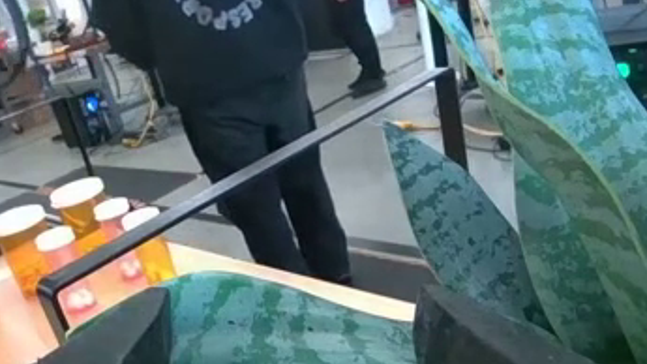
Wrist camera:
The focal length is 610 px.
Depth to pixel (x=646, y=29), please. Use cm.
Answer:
287.9 centimetres.
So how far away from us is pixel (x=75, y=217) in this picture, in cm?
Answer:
47.9 centimetres.
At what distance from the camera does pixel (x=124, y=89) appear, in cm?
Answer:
477.0 centimetres.
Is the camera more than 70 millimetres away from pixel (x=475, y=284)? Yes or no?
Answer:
Yes.
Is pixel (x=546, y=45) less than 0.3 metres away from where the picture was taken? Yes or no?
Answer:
Yes.
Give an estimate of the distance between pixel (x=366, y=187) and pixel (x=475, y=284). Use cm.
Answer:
276.6 centimetres.
